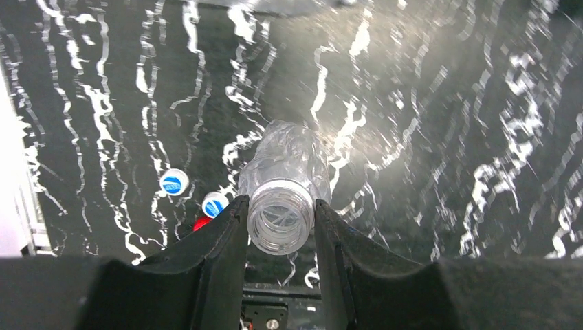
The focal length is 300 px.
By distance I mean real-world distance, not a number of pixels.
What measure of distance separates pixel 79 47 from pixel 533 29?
482 millimetres

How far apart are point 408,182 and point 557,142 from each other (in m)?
0.187

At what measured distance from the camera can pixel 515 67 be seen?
1.070 ft

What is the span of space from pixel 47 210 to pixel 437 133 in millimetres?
510

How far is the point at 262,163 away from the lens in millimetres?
166

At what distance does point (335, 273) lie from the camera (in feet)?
0.260

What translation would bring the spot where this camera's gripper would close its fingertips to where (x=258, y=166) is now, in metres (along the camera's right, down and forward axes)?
(-0.013, -0.019, 0.017)

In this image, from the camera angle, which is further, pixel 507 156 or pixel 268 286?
pixel 268 286

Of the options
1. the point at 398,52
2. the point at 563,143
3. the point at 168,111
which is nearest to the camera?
the point at 398,52

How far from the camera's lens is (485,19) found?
0.307 meters

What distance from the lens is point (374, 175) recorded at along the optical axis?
0.376 metres

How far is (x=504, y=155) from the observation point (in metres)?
0.367

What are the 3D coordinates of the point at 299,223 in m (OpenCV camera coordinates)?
(0.006, 0.027, 0.143)

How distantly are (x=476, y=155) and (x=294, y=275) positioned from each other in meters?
0.294

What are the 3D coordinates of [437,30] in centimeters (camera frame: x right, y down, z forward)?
(16.0, -14.5, 31.0)

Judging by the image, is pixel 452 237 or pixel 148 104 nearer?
pixel 148 104

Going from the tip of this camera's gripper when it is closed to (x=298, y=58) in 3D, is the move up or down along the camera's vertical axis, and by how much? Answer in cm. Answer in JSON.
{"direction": "up", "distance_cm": 13.5}

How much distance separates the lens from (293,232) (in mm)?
142

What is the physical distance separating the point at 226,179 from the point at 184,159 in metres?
0.056

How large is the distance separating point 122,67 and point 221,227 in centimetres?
29.9

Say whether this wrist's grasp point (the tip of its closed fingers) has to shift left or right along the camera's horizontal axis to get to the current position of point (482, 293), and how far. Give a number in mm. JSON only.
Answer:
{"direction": "right", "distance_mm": 24}

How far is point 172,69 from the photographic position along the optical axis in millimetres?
322

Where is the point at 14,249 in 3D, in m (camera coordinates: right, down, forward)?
(-0.392, 0.117, 0.424)

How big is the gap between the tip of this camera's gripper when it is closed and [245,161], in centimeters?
22.3

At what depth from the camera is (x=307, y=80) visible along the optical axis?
32.9 cm

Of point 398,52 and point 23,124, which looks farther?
point 23,124

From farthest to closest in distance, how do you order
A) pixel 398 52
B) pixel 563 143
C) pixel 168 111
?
pixel 563 143
pixel 168 111
pixel 398 52
